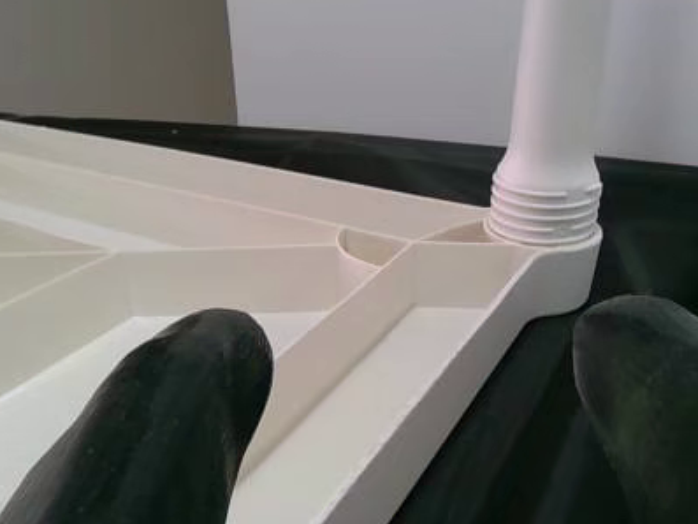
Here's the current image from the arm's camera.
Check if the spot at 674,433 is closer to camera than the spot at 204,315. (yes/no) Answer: yes
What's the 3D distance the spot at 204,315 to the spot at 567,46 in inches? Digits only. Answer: 9.3
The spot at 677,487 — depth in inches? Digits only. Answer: 2.8
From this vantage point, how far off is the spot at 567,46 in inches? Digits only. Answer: 11.2
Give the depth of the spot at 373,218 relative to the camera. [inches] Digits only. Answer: 13.6
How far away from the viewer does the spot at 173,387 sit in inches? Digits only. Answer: 2.9
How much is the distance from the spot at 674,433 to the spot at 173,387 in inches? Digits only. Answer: 2.1
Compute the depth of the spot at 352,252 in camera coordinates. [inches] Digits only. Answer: 12.8
